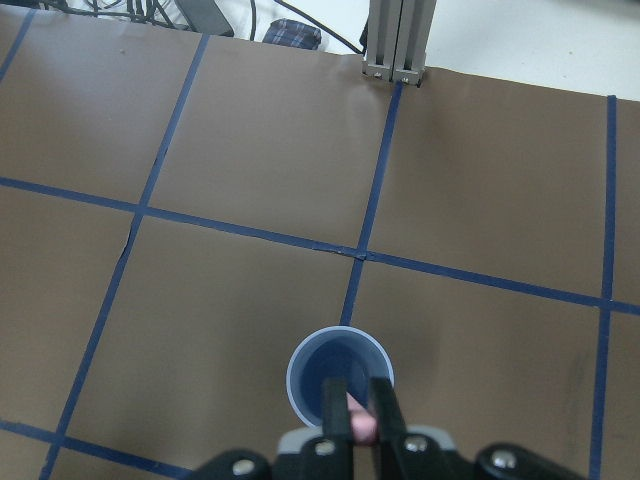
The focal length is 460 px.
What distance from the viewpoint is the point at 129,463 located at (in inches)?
16.78

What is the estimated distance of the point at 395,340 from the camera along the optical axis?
1.469ft

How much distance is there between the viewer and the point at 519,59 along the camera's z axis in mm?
619

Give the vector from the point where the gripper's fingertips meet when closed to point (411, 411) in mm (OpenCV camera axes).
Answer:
(68, 101, 268)

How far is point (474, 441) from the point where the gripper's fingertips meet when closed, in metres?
0.31

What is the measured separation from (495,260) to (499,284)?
2.5 cm

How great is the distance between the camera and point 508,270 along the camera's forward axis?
0.46 m

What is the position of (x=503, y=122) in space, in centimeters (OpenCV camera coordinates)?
(19.7, -12.7, 51.3)

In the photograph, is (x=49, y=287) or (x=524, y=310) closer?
(x=524, y=310)

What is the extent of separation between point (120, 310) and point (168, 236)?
0.292ft

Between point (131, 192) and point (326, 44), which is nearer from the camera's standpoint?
point (131, 192)

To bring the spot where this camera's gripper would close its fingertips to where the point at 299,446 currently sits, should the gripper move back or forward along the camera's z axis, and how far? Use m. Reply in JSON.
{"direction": "back", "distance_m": 0.037}

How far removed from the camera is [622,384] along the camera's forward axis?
425 mm

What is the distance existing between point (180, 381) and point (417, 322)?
23.7cm

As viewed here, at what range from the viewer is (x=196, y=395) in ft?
1.45

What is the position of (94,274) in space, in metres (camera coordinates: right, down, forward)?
(-0.242, 0.039, 0.483)

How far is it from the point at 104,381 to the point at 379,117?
39.8 cm

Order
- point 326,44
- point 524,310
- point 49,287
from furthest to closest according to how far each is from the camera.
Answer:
point 326,44, point 49,287, point 524,310

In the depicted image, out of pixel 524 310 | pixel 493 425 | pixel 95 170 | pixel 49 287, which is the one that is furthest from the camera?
pixel 95 170

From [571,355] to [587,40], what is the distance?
44.0cm

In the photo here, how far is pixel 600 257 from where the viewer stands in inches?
18.19

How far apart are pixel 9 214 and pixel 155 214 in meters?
0.17

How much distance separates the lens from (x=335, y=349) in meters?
0.42

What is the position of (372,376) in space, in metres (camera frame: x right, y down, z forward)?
(0.041, 0.122, 0.404)

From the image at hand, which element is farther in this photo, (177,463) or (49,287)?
(49,287)

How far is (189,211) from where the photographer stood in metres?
0.50

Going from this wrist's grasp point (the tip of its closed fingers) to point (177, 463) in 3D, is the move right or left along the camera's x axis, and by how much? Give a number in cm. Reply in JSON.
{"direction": "left", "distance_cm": 14.7}
